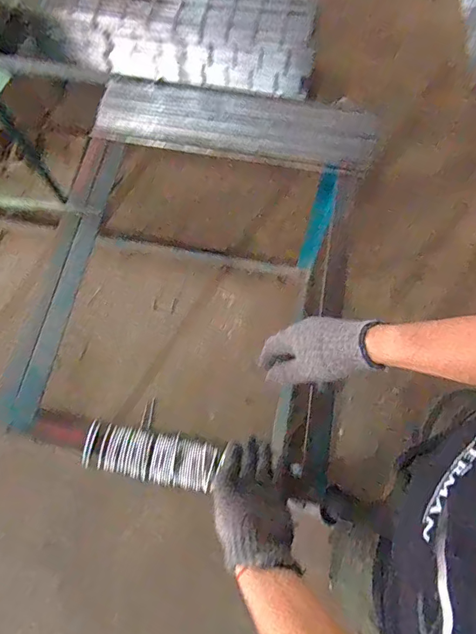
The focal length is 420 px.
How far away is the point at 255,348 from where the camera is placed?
5.327ft

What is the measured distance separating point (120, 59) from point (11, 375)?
4.539 ft

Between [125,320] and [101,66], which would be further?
[101,66]

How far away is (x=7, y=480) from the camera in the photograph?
135.8 cm

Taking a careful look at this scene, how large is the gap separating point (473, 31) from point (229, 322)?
209.2 cm

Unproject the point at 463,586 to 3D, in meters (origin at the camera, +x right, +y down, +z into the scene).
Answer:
(0.147, 0.175, 0.285)

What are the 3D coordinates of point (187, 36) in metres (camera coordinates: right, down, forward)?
(-0.201, -1.113, 1.612)

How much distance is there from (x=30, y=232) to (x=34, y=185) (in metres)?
0.21

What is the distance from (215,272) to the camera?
1593 millimetres

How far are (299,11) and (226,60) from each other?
431mm

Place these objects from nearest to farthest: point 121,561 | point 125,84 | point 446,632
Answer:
point 446,632, point 125,84, point 121,561

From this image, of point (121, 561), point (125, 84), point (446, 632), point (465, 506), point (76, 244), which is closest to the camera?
point (446, 632)

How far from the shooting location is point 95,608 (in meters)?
1.31

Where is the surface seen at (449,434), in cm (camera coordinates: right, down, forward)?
(27.7, 15.2, 56.0)

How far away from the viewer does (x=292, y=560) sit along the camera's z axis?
1.536ft

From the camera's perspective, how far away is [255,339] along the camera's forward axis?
1.63 m

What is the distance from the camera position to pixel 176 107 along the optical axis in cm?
80.1

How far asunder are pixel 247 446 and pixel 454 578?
0.34 m

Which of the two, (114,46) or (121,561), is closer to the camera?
(121,561)

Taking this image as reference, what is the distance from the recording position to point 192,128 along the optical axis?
31.10 inches

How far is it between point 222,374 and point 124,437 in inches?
39.46

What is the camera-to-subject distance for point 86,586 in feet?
4.34
